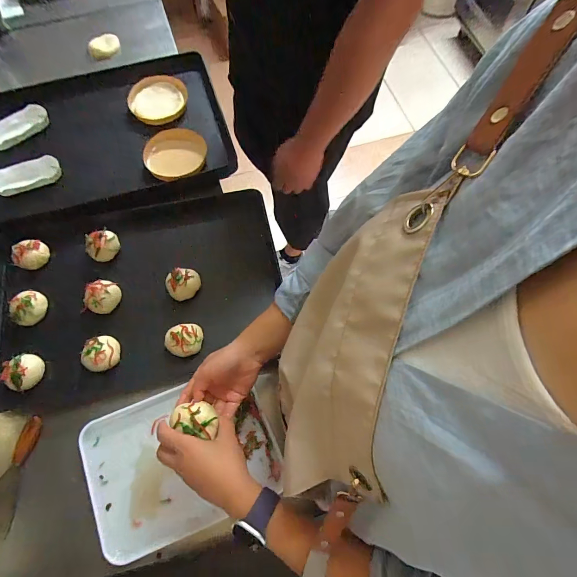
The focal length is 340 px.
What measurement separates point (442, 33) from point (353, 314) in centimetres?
269.8

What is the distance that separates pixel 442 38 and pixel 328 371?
9.039 ft

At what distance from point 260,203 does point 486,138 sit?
0.62m

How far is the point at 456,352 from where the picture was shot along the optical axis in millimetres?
199

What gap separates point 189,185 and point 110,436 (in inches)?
21.41

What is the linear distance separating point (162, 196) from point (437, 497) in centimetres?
74.1

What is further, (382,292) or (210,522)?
(210,522)

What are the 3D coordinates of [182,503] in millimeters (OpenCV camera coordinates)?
(-182, 368, 524)

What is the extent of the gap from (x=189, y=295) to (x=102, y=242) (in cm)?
22.0

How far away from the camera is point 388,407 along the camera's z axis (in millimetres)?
213

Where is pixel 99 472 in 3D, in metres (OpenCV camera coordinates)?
(-0.333, 0.324, 0.535)

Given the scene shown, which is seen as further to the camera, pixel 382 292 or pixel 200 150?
pixel 200 150

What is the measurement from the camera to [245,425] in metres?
0.59

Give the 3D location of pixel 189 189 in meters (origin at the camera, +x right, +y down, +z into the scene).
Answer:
(-0.224, -0.212, 0.772)

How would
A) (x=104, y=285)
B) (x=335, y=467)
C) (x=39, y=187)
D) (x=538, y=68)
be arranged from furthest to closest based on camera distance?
(x=39, y=187), (x=104, y=285), (x=335, y=467), (x=538, y=68)

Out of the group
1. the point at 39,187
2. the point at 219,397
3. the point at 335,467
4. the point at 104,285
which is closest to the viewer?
the point at 335,467

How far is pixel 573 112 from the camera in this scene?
0.612ft

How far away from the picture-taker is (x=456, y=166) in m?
0.23

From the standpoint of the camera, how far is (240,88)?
937 mm

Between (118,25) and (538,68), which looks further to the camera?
(118,25)

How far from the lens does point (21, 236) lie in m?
0.69

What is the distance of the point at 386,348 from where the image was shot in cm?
22.9

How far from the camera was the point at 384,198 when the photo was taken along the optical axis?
33.8cm
